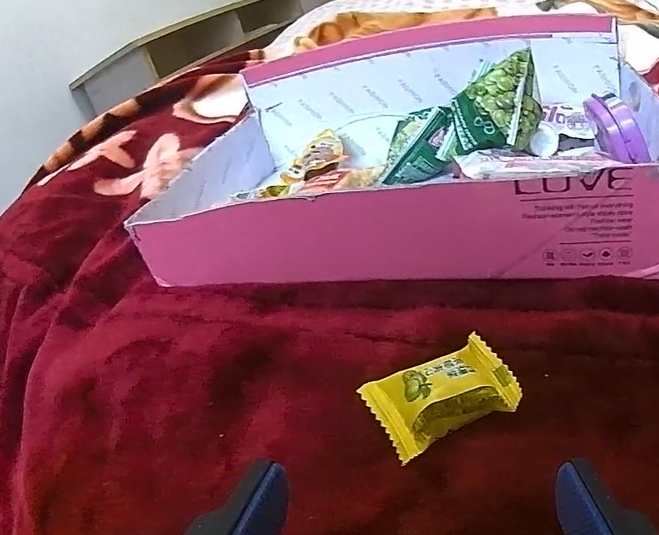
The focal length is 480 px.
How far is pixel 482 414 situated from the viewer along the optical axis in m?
0.143

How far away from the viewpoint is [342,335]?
0.194 m

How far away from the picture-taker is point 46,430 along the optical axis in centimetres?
21.7

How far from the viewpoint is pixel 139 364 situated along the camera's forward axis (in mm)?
215

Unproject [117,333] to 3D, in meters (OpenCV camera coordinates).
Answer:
(-0.115, 0.031, 0.240)

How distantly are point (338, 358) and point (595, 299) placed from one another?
0.339ft

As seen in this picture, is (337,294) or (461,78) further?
(461,78)

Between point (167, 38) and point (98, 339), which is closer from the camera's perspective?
point (98, 339)

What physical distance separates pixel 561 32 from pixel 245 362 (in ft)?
0.861

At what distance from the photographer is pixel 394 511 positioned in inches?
4.95

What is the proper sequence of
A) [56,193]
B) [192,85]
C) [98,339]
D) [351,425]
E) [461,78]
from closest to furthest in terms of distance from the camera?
1. [351,425]
2. [98,339]
3. [461,78]
4. [56,193]
5. [192,85]

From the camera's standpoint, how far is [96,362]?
23.1 cm

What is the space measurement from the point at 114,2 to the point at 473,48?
6.254 feet

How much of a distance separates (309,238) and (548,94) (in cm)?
19.3

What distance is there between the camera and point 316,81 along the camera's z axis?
1.123 feet

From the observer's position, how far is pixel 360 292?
21.4cm

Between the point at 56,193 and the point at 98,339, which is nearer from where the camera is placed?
the point at 98,339

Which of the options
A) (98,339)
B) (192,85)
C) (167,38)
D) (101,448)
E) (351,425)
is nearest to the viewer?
(351,425)

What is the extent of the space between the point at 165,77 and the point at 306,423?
5.406ft

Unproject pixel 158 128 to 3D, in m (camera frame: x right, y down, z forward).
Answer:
(-0.225, -0.183, 0.583)

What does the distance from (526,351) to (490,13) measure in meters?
0.698

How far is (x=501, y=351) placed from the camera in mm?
161

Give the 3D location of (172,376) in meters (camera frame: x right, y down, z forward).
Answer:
(-0.071, 0.046, 0.203)
